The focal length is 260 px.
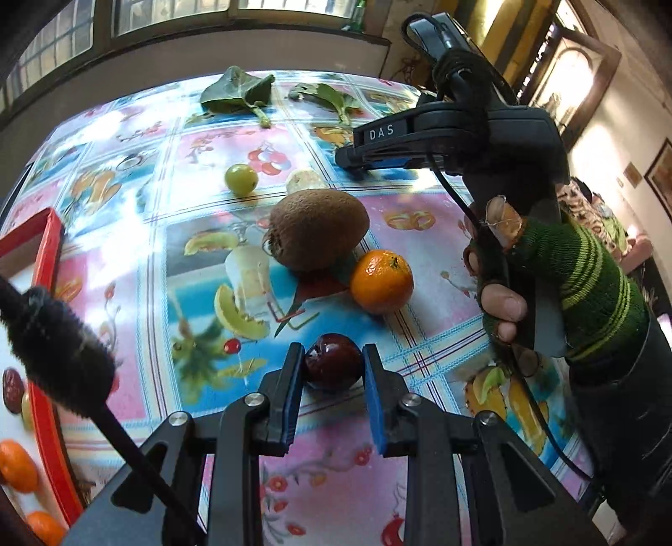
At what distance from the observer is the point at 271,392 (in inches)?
3.26

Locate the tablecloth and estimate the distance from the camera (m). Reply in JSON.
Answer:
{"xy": [428, 269], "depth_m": 0.180}

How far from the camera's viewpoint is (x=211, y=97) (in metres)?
0.267

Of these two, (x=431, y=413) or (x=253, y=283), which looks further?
(x=253, y=283)

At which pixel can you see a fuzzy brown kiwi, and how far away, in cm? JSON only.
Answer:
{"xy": [317, 228], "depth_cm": 12.6}

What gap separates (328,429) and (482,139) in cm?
15.4

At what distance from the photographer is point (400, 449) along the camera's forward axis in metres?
0.064

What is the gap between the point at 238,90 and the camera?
0.282 metres

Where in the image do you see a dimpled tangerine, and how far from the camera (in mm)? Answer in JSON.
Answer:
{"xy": [381, 281], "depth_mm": 127}

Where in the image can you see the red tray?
(48, 250)

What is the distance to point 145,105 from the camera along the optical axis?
0.793 feet

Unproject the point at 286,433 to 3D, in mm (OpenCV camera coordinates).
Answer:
(-14, 45, 68)

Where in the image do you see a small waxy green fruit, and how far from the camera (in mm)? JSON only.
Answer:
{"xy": [241, 178], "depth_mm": 166}

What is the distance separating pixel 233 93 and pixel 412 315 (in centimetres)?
37.1

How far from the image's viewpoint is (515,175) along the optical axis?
9.0 cm

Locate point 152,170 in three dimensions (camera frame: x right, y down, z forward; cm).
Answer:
(-16.8, -10.5, 18.1)

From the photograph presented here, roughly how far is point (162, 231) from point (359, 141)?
14.3 cm

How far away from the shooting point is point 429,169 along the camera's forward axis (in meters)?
0.264

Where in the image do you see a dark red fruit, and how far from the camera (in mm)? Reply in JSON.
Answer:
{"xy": [334, 366], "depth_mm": 105}

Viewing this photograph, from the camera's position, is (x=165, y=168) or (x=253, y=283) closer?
(x=253, y=283)

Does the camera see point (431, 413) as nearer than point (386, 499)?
Yes

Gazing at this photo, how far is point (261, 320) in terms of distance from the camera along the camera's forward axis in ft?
0.443

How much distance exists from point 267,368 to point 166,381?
0.055 meters
